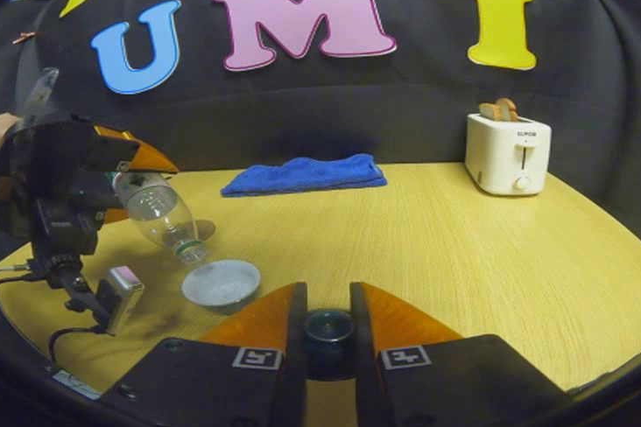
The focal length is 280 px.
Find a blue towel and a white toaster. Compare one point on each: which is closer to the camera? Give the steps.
Blue towel: pixel (307, 175), depth ~ 59.8 cm
White toaster: pixel (505, 144), depth ~ 38.8 cm
Comparison: 38.8 < 59.8
Closer: white toaster
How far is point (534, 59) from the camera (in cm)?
44.3
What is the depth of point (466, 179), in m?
0.54
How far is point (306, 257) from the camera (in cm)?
35.8
